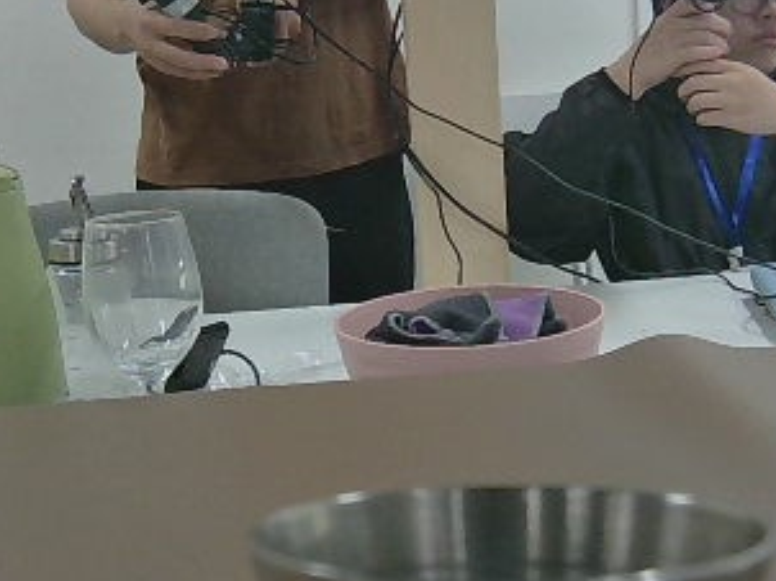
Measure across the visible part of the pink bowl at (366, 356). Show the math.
Physical size ≈ 19.9 cm
Edge pixels: (337, 339), (601, 316)
Apparent size = √((601 - 337)² + (339 - 316)²) = 265 px
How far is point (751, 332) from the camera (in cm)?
114.6
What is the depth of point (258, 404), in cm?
65.6
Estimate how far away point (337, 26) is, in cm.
157.8
